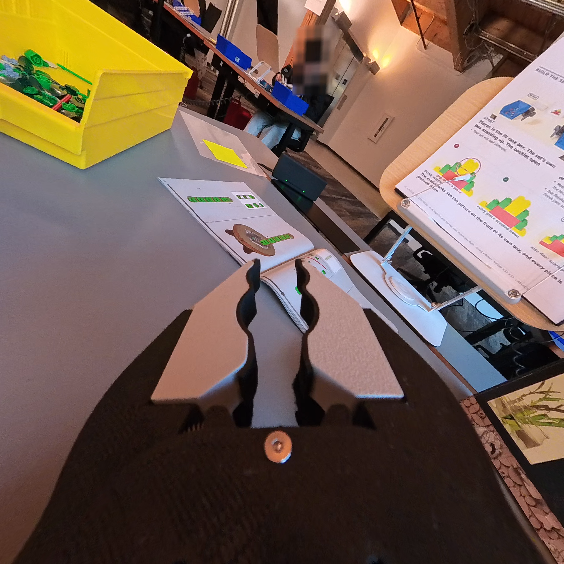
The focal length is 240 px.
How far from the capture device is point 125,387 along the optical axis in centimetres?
6.6

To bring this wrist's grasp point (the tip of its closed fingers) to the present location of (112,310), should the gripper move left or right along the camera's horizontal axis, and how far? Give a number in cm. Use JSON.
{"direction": "left", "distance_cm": 12.4}

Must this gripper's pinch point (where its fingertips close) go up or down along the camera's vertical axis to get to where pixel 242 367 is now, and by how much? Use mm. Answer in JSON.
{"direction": "down", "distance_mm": 39}

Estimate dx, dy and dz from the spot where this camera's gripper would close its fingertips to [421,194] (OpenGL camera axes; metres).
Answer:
(0.225, 0.127, -0.224)

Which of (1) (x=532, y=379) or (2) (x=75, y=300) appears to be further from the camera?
(1) (x=532, y=379)

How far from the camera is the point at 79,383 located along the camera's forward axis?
0.139m

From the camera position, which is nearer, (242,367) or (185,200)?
(242,367)

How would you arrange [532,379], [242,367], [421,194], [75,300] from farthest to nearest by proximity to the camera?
1. [421,194]
2. [532,379]
3. [75,300]
4. [242,367]

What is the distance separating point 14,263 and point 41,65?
0.403 meters

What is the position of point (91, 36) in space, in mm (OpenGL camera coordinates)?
(-301, 387, -373)

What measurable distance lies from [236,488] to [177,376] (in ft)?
0.114

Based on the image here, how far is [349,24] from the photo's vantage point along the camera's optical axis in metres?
4.708

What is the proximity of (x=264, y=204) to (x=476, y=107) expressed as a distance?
36.3 cm

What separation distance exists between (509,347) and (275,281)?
1.833 m

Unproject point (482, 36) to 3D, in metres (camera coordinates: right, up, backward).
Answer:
(3.631, 4.451, -4.292)

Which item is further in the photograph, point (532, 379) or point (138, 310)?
point (532, 379)

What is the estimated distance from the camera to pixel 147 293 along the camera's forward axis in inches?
7.87

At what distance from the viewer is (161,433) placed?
0.184ft

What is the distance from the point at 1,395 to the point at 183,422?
0.136 m

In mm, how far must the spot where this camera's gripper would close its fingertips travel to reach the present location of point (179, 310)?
108

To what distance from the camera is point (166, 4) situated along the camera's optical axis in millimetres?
2376

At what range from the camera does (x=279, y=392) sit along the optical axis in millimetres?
201

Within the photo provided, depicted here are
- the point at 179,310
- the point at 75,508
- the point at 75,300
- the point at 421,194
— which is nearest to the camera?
the point at 75,508

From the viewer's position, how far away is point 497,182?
34.3cm

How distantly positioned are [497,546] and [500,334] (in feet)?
15.064

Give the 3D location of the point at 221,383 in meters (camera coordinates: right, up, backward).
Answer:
(-0.017, -0.029, -0.067)

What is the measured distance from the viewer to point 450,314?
9.343 feet
